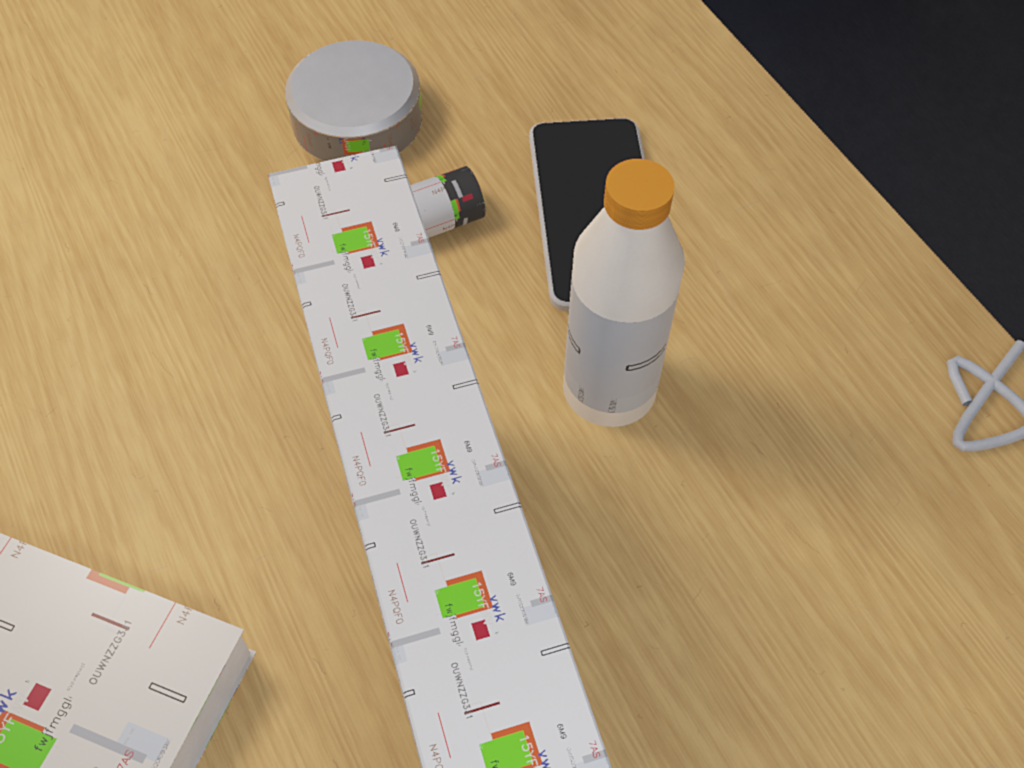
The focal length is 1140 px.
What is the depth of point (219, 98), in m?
0.76
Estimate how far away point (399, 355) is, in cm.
41.3
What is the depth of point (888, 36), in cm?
175.5
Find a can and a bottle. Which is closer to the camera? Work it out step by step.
Can: pixel (354, 100), depth ≈ 71.0 cm
Bottle: pixel (623, 297), depth ≈ 52.8 cm
Depths: 52.8 < 71.0
Answer: bottle
